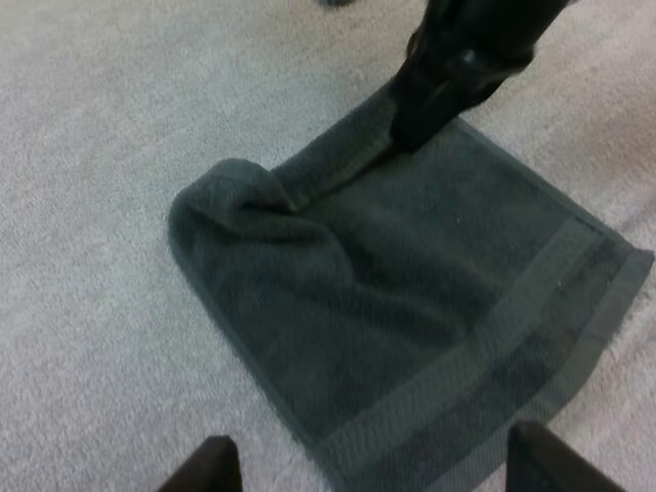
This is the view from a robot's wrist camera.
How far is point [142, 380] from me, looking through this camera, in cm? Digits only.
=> 34.9
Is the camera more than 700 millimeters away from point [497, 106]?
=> no
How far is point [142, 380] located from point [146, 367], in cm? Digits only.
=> 0.8
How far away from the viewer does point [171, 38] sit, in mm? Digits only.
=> 443
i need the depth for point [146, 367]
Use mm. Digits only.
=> 352
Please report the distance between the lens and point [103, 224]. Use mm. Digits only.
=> 381
